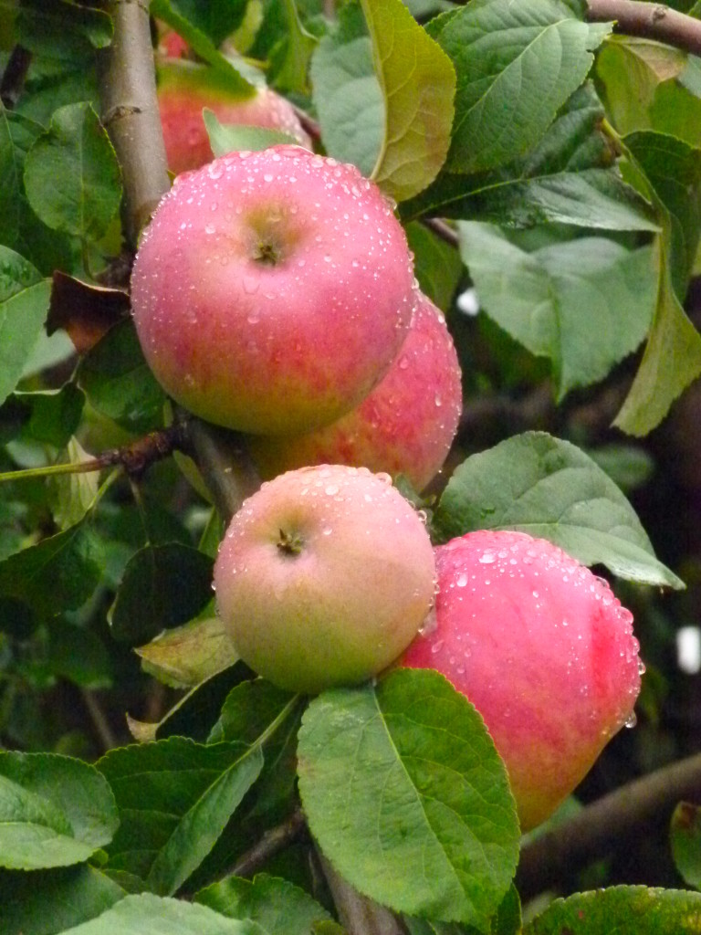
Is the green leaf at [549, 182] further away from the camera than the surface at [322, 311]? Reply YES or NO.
YES

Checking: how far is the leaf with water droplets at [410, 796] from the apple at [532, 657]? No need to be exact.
~2 inches

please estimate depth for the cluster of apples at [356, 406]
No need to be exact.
~21 inches

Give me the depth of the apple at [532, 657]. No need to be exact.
~20 inches

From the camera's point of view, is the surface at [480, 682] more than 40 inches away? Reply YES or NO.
NO

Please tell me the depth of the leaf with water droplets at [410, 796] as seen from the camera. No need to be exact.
~19 inches

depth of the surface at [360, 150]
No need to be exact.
~25 inches

